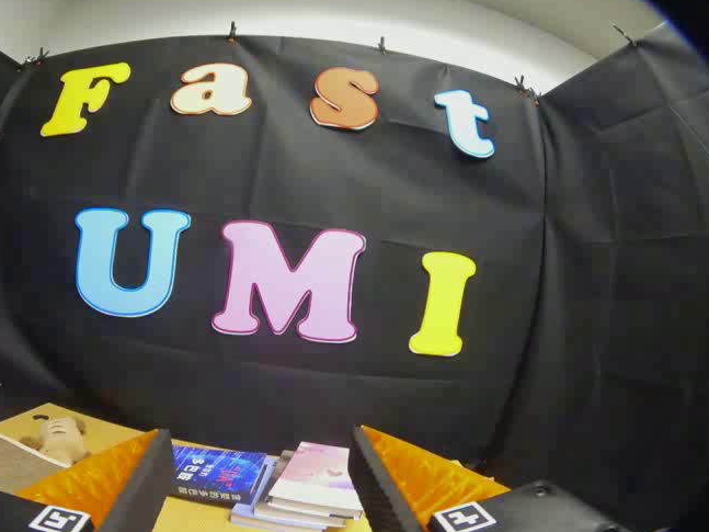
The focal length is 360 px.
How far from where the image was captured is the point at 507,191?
1.034 m

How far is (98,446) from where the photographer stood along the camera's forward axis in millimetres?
564

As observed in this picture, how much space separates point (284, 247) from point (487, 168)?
678mm

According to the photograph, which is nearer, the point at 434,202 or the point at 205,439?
the point at 205,439

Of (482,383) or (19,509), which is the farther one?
(482,383)

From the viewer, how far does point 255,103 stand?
0.912 m

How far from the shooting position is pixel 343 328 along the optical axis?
88.1 centimetres

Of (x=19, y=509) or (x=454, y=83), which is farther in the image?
(x=454, y=83)

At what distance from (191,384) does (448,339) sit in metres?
0.689

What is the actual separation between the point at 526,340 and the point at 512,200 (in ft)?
1.569

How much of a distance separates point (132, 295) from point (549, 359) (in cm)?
119.0

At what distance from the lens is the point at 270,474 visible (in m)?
0.562

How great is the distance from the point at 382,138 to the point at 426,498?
1028mm

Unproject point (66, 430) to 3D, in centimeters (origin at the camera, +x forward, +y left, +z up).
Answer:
(49.6, 58.2, -40.0)

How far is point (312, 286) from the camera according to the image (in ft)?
2.886

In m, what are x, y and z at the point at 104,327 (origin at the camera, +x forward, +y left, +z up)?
(0.773, 0.653, -0.183)

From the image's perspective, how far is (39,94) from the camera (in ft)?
2.613

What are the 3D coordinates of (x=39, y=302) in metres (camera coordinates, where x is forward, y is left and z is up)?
(0.744, 0.897, -0.108)

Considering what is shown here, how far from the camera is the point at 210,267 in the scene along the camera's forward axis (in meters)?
0.838

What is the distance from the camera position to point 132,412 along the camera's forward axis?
74.9 centimetres

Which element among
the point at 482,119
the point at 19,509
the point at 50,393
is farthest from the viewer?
the point at 482,119

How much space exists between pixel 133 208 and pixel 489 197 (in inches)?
39.87

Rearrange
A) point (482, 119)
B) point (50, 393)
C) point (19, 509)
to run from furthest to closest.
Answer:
point (482, 119) > point (50, 393) > point (19, 509)
